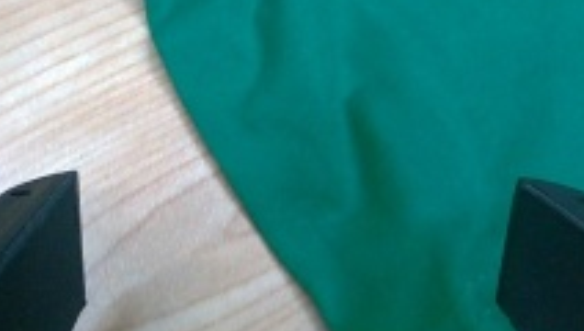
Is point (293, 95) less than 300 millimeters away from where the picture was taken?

yes

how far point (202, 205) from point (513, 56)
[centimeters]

Approximately 8.5 centimeters.

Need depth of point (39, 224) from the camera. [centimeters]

Estimated at 7.6 centimeters.

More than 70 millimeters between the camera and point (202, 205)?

yes

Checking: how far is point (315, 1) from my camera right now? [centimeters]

That's 15.2 centimeters.

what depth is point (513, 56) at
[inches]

Roughly 5.9 inches.

